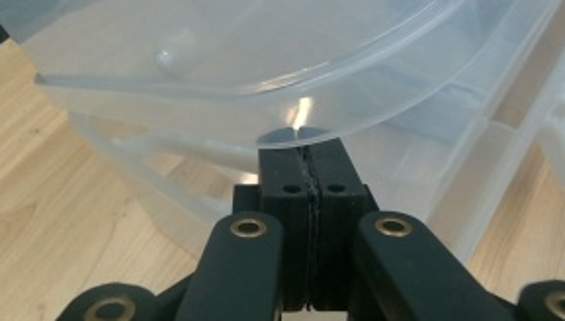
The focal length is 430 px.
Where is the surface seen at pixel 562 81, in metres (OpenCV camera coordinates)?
(0.120, -0.034, 0.188)

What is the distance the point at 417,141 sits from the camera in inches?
11.79

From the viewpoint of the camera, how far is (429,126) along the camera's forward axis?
30.7cm

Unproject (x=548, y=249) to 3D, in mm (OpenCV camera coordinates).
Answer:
(151, 51, 245)

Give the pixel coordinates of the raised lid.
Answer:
[243,26]

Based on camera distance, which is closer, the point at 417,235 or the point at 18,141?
the point at 417,235

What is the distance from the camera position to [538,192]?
26.8 cm

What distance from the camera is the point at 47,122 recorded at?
13.17 inches

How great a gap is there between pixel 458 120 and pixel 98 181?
0.259 metres

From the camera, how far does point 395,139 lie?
30.2 centimetres

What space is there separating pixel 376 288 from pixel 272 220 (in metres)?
0.023

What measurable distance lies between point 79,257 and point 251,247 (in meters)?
0.228

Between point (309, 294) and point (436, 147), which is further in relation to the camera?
point (436, 147)

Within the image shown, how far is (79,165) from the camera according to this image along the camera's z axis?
0.305 metres

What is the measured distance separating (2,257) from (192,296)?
0.872 feet

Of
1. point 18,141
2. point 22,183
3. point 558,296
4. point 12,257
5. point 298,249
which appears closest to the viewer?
point 558,296

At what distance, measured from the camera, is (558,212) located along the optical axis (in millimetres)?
259

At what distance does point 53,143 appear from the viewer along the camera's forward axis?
320 mm
